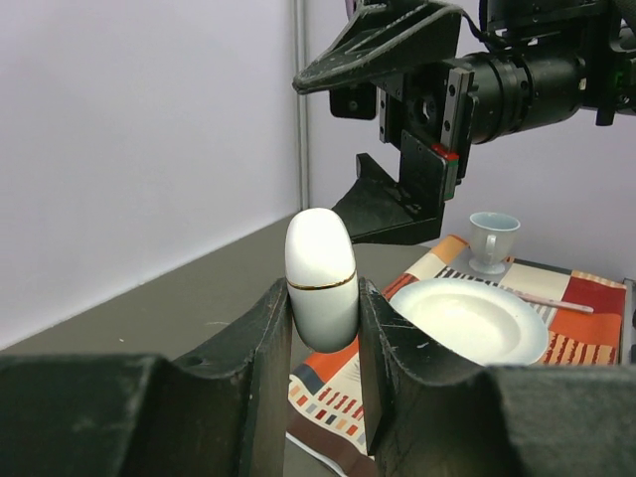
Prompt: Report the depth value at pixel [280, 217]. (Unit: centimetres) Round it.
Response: 102 cm

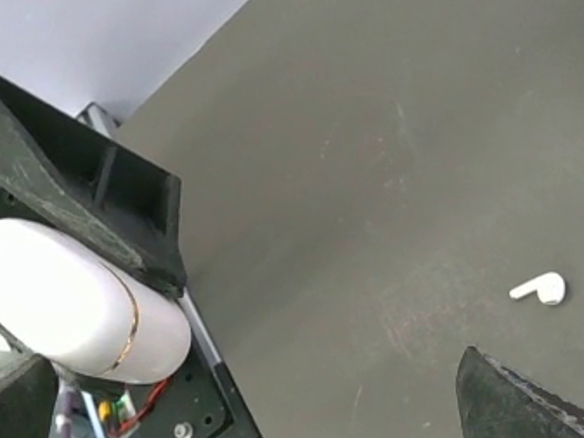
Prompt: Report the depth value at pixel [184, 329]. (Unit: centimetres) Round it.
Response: 16 cm

